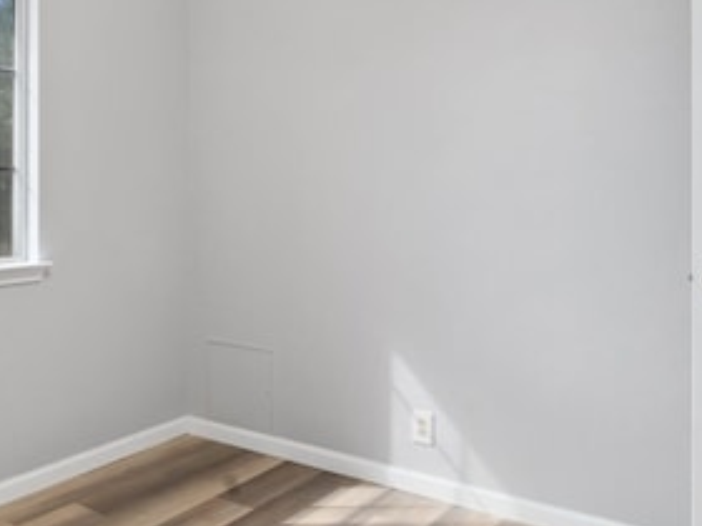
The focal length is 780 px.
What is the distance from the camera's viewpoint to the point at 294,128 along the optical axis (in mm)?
3372

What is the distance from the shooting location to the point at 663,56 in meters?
2.70

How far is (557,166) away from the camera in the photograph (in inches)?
113

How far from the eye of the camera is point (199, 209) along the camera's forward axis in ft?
12.0

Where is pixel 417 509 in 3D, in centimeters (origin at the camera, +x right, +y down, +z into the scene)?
(21, 89, 307)

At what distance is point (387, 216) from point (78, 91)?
1.35m

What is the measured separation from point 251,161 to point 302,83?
419 millimetres

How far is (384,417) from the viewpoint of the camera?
3.27 m

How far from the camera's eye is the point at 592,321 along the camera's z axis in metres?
2.88

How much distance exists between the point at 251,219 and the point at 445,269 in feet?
2.98

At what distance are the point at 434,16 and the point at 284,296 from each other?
131 centimetres

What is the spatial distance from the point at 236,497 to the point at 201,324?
93 centimetres

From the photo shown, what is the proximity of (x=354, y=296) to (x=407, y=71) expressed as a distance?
93 cm

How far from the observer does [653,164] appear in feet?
9.01

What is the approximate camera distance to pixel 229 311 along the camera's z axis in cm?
361

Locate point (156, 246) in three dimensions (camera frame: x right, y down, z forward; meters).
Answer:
(-0.89, -0.07, 3.49)

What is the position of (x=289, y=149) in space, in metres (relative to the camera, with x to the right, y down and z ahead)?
(-0.28, -0.50, 3.39)

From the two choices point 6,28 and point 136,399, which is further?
point 136,399

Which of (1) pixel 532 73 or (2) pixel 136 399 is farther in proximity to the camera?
(2) pixel 136 399

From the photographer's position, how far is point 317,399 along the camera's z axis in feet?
11.2
